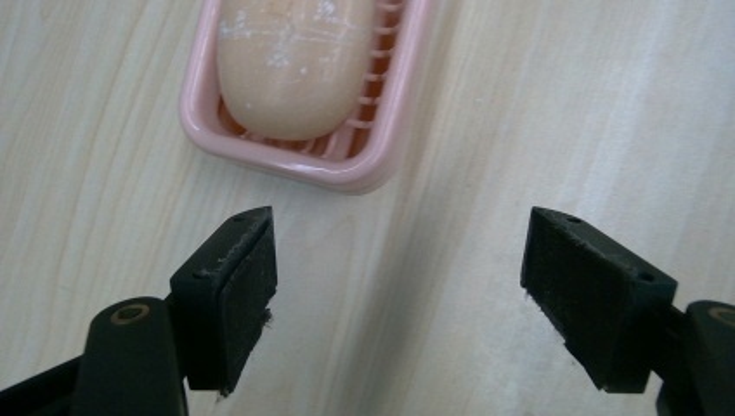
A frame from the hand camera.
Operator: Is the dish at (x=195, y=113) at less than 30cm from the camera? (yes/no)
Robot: yes
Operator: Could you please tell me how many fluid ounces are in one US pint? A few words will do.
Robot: 16 US fluid ounces
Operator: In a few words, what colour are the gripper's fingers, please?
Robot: Black
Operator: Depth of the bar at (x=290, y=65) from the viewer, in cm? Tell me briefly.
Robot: Around 12.7cm.
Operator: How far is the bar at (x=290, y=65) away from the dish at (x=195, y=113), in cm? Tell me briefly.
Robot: Close to 4.6cm.
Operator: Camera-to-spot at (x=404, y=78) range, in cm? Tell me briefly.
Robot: Approximately 13.5cm.
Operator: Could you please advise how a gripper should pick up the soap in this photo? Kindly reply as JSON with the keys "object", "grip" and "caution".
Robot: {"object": "soap", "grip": "Close gently on opposite sides of the soap and lift it straight up out of its dish", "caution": "It may be slippery if wet, so hold it steadily without squeezing too hard"}
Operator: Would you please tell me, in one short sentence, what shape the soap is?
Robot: The soap is a rounded oval.
